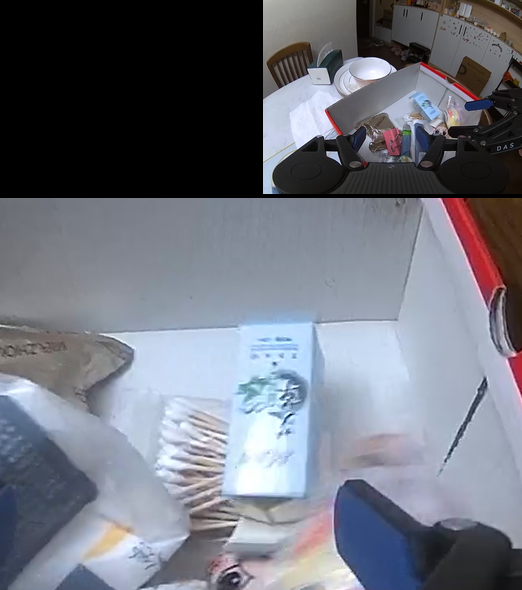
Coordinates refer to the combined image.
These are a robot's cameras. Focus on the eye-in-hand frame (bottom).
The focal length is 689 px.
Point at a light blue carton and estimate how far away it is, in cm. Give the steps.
Location: (272, 408)
Edges: (231, 406), (315, 415)
Span in pixels = √((315 - 231)² + (415 - 406)²) = 84 px
Physical span ≈ 3.1 cm
Depth = focal length · physical span / span in pixels = 689 · 3.1 / 84 = 25.4 cm
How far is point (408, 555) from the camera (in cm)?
9.8
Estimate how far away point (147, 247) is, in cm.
31.6
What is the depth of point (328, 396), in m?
0.323
